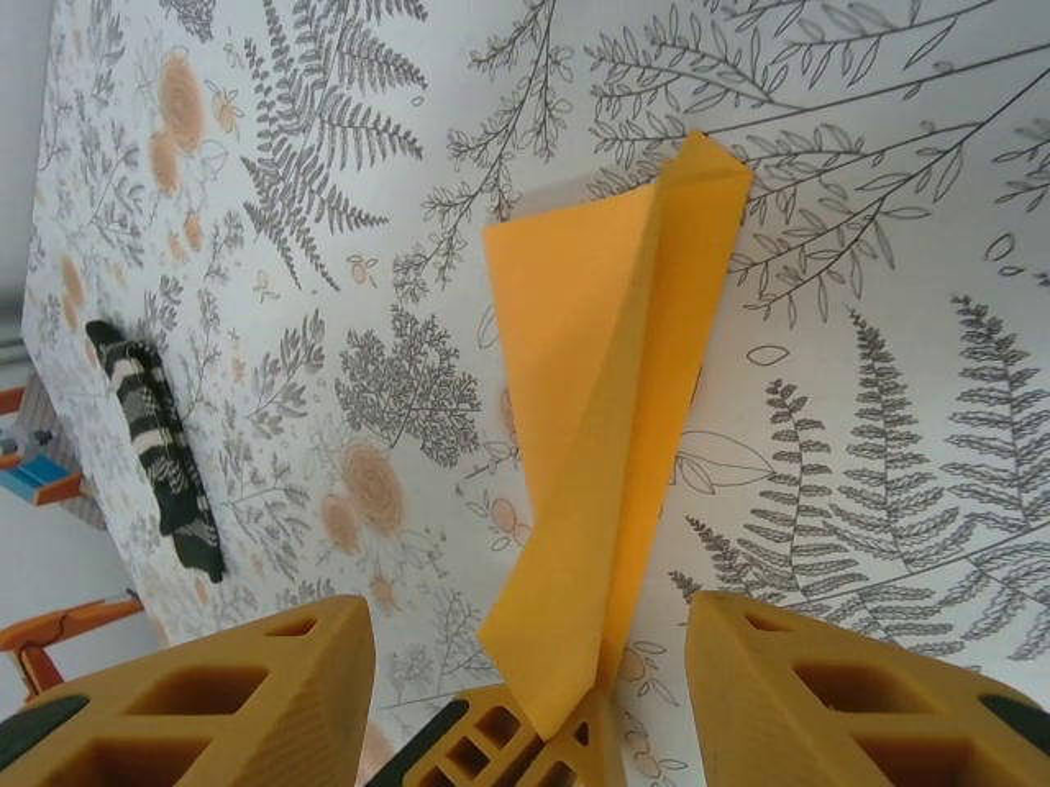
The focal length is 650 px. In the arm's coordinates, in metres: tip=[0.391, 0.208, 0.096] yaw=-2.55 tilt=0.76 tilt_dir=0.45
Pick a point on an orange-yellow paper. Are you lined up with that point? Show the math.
Orange-yellow paper: pixel (607, 286)
Where the gripper would land, going straight down: (770, 446)
Error right in the image ≈ -0.041 m
Error up in the image ≈ 0.034 m
Image right, in the arm's axes = (cos(yaw), sin(yaw)) = (cos(-2.55), sin(-2.55)) = (-0.830, -0.558)
Image up, in the arm's axes = (-sin(yaw), cos(yaw)) = (0.558, -0.830)
Move = error right × image right + error up × image up = -0.041 × (-0.830, -0.558) + 0.034 × (0.558, -0.830) = (0.053, -0.005) m
New position = tip + move = (0.391, 0.208) + (0.053, -0.005) = (0.444, 0.203) m
Length of the move = √(0.053² + (-0.005)²) = 0.053 m
Lined up (within 0.02 m)? 0.053 ≥ 0.02, so no
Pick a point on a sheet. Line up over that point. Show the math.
Sheet: pixel (274, 179)
Where the gripper would land, going straight down: (770, 446)
Error right in the image ≈ -0.206 m
Error up in the image ≈ 0.055 m
Image right, in the arm's axes = (cos(yaw), sin(yaw)) = (cos(-2.55), sin(-2.55)) = (-0.830, -0.558)
Image up, in the arm's axes = (-sin(yaw), cos(yaw)) = (0.558, -0.830)
Move = error right × image right + error up × image up = -0.206 × (-0.830, -0.558) + 0.055 × (0.558, -0.830) = (0.202, 0.069) m
New position = tip + move = (0.391, 0.208) + (0.202, 0.069) = (0.593, 0.277) m
Length of the move = √(0.202² + 0.069²) = 0.213 m
Lined up before the move (within 0.02 m)? 0.213 ≥ 0.02, so no
